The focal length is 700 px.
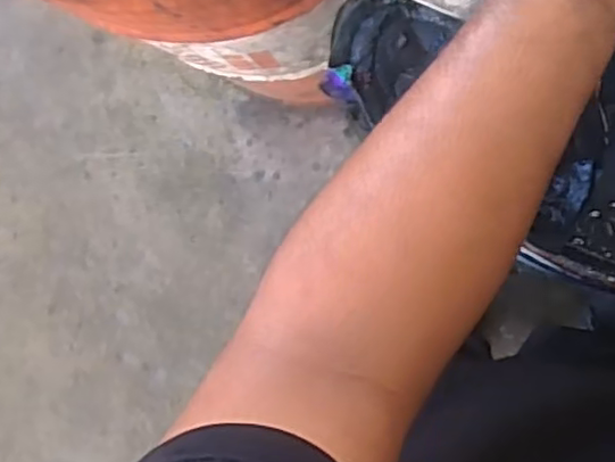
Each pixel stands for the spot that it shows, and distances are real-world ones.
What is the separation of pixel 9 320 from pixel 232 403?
57.15 inches

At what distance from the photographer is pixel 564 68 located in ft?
0.940

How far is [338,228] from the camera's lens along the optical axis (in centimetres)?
28.9

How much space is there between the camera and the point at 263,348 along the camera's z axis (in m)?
0.284

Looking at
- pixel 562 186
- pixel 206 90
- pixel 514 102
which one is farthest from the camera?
pixel 206 90

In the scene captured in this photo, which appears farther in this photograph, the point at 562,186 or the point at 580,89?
the point at 562,186

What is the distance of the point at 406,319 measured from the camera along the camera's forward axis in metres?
0.287

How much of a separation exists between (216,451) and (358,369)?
6.4cm

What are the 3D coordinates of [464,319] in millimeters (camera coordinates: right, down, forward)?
(69, 38, 303)

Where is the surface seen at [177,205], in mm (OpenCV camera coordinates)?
(-254, -61, 1531)

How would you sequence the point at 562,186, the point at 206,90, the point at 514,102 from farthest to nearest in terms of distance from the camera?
the point at 206,90 → the point at 562,186 → the point at 514,102

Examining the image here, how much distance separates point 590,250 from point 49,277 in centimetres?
133.3

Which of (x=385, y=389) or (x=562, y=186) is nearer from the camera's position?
(x=385, y=389)

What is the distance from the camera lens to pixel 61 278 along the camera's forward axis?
62.79 inches

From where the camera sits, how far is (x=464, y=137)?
0.281 meters

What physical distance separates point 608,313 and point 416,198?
1091 mm

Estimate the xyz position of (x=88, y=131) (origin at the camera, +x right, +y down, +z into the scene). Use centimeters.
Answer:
(-44.6, -21.8, 157.6)

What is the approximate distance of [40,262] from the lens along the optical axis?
1.611 m

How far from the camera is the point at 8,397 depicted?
1.586 meters

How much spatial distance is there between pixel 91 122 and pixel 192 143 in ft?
0.744

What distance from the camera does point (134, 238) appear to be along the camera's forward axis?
1557 mm

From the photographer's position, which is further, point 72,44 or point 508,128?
point 72,44

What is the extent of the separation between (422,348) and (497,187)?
0.245ft
